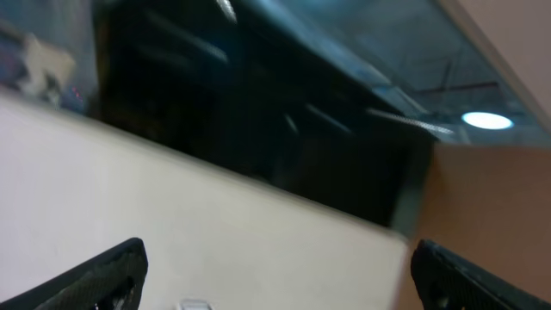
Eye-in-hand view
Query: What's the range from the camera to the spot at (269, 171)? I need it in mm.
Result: Roughly 889mm.
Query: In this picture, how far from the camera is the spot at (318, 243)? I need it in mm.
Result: Around 855mm.
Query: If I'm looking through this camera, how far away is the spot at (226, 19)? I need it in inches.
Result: Estimated at 30.1in.
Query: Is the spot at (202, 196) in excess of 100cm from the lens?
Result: No
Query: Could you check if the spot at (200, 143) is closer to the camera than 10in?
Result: No
